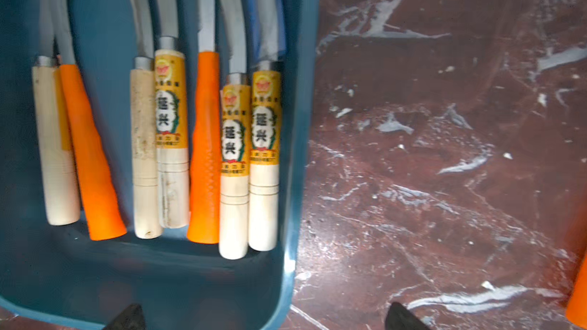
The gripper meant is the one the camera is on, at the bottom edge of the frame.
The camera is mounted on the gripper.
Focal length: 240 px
1. Robot, how far forward along the approach axis is the shallow dark teal-blue plastic tray near x=291, y=188 from your fingertips? (in inches) Round it. Return JSON.
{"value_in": 2}
2. In the image from the wrist camera, what shift lines the gripper up on the shallow dark teal-blue plastic tray near x=291, y=188? (in inches) Round it. Return JSON. Positive means left and up.
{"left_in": -1, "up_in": 1}
